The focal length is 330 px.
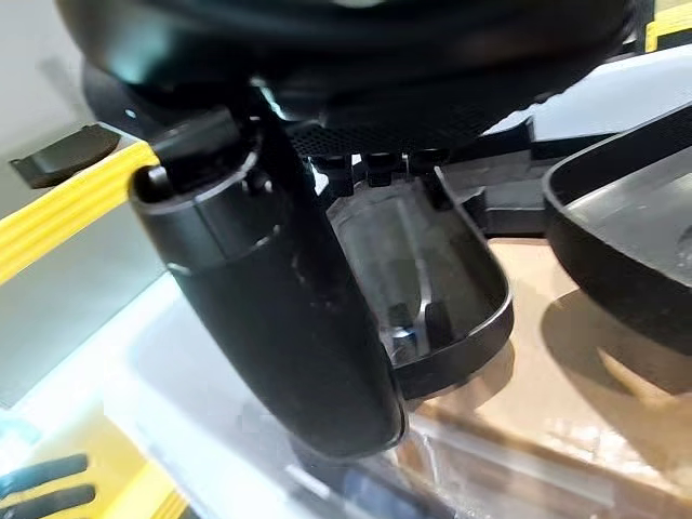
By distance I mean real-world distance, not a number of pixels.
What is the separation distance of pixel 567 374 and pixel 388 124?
0.473 feet

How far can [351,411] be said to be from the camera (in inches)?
3.12

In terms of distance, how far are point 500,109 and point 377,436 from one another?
8.2 cm

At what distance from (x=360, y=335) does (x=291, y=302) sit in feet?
0.068

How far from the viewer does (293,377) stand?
0.069 meters

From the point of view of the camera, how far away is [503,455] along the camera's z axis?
0.153 metres

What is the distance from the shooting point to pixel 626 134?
180 mm

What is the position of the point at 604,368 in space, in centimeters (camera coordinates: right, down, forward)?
(11.4, 4.5, 14.3)

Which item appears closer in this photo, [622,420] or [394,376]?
[394,376]

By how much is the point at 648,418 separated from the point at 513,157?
0.948 feet

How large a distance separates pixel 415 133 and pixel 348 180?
5.2 centimetres

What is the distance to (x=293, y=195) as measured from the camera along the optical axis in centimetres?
5.9

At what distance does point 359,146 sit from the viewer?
0.080 m

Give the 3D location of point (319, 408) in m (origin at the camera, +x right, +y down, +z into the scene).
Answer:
(-0.006, 0.033, 0.076)

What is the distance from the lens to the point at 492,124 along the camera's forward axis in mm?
68

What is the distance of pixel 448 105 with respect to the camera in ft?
0.198

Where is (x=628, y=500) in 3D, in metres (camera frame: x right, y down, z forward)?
(0.109, 0.090, 0.122)

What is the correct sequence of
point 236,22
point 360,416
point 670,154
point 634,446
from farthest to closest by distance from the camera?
point 670,154, point 634,446, point 360,416, point 236,22

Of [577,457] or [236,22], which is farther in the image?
[577,457]

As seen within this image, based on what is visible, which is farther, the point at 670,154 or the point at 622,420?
the point at 670,154

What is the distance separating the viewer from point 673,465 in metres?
0.108

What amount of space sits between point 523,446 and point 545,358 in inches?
1.64

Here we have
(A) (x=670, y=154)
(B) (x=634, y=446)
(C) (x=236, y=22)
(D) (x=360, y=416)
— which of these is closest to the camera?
(C) (x=236, y=22)
